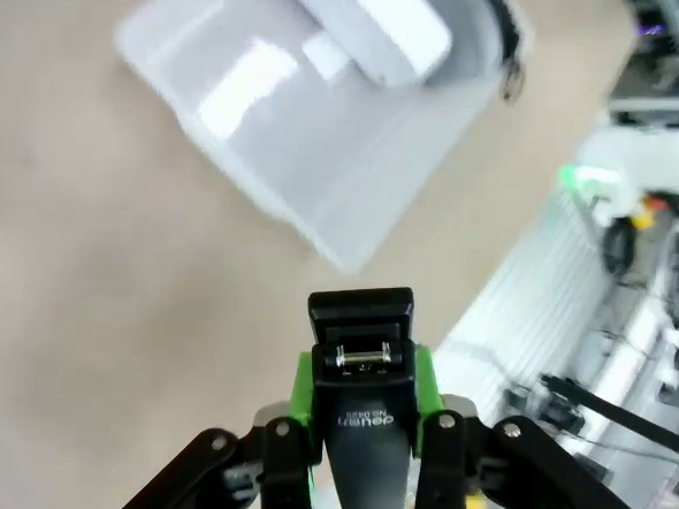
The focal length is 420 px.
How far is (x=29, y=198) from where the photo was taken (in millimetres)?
249

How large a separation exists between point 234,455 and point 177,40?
294mm

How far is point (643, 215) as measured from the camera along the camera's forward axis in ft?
2.44

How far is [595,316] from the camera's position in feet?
2.72

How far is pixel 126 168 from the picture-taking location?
0.28 metres

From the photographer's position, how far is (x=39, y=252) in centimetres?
25.9

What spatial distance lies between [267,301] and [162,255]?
0.10m

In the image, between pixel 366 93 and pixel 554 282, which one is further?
pixel 554 282

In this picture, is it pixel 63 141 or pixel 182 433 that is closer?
pixel 63 141

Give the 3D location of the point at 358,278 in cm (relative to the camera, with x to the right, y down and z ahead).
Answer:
(1.7, 2.2, 38.1)

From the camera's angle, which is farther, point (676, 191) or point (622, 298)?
point (622, 298)

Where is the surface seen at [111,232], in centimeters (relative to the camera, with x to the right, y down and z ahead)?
(-17.2, -1.7, 28.2)

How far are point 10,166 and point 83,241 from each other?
0.08 m

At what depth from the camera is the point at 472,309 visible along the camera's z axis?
25.25 inches

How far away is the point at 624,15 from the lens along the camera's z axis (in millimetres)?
530

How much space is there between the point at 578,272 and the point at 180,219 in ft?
2.52

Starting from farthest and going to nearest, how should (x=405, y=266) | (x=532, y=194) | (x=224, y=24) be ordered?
1. (x=532, y=194)
2. (x=405, y=266)
3. (x=224, y=24)

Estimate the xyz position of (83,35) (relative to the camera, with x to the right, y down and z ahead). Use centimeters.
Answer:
(-19.2, -16.5, 24.1)

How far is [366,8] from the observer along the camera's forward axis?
0.850 ft

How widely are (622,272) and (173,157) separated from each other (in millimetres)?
961

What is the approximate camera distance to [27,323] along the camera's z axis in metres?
0.26

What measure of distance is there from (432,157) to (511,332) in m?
0.50

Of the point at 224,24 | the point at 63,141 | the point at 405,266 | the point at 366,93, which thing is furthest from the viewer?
the point at 405,266
